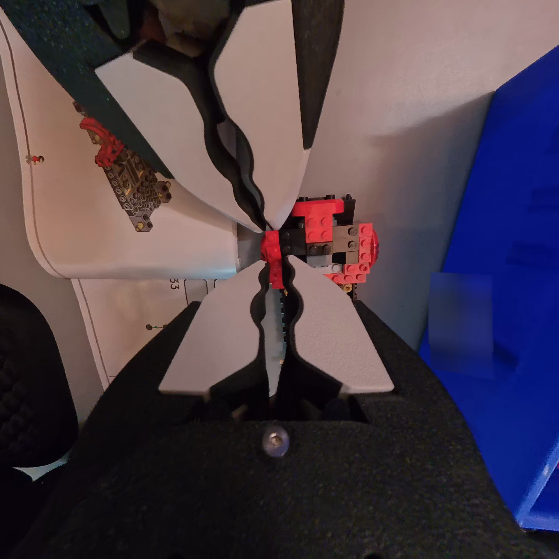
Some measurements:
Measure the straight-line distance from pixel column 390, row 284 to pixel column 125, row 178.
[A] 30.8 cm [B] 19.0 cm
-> B
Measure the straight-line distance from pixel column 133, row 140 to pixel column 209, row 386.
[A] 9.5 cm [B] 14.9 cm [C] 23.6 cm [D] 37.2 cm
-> A
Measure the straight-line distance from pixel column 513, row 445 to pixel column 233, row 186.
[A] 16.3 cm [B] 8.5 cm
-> A
